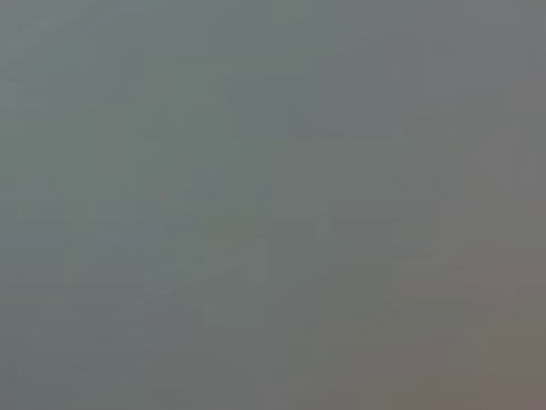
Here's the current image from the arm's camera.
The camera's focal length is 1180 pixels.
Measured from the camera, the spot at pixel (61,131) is 0.38 m away.
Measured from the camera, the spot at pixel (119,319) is 0.39 m away.
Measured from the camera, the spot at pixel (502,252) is 0.36 m away.
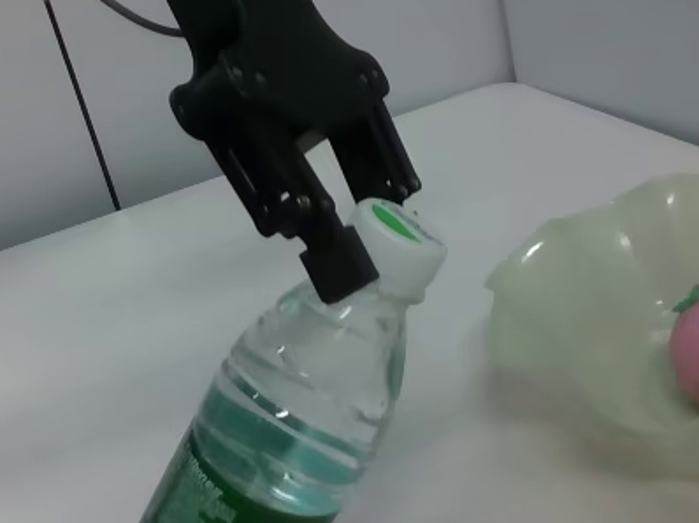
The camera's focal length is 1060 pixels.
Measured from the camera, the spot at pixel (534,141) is 0.80 m away.
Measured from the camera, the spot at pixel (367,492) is 0.47 m away.
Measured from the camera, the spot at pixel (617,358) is 0.51 m away.
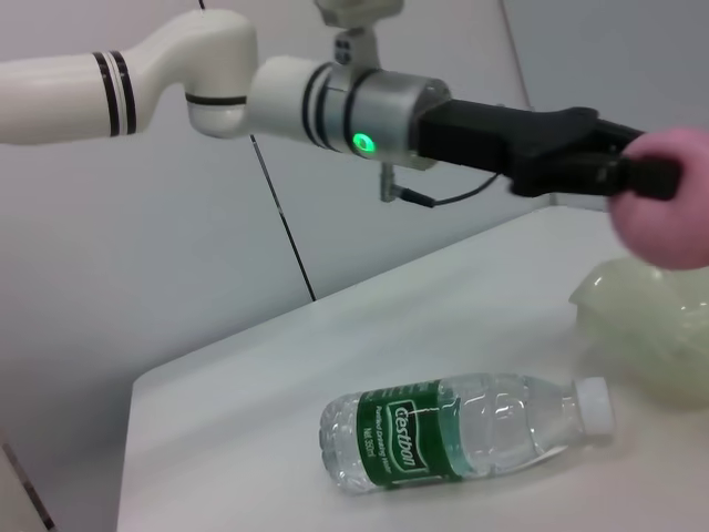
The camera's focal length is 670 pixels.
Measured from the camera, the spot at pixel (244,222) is 0.85 m away.
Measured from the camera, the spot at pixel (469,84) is 0.89 m away.
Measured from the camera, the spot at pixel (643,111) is 0.71 m away.
